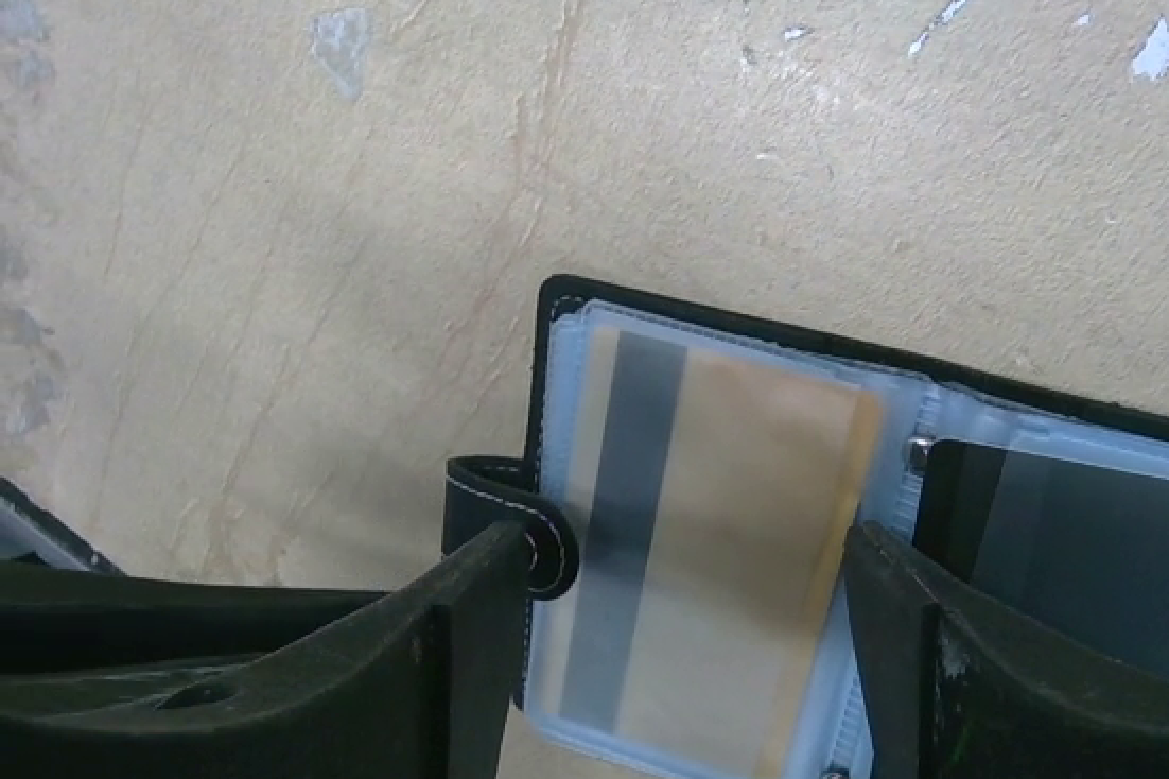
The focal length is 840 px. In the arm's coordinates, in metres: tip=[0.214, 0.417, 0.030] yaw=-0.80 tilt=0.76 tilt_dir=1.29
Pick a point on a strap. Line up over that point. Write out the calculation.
Strap: at (489, 489)
Spot straight below the gripper: (703, 528)
Offset right in the image ≈ -0.043 m
Offset up in the image ≈ 0.005 m
Image right, in the arm's axes = (cos(yaw), sin(yaw)) = (cos(-0.80), sin(-0.80)) = (0.697, -0.717)
Image up, in the arm's axes = (-sin(yaw), cos(yaw)) = (0.717, 0.697)
Move = offset right × image right + offset up × image up = -0.043 × (0.697, -0.717) + 0.005 × (0.717, 0.697) = (-0.026, 0.034) m
Goal = tip + move = (0.214, 0.417) + (-0.026, 0.034) = (0.188, 0.451) m
Length of the move = √((-0.026)² + 0.034²) = 0.043 m
Lined up to begin with (within 0.02 m)? 0.043 ≥ 0.02, so no
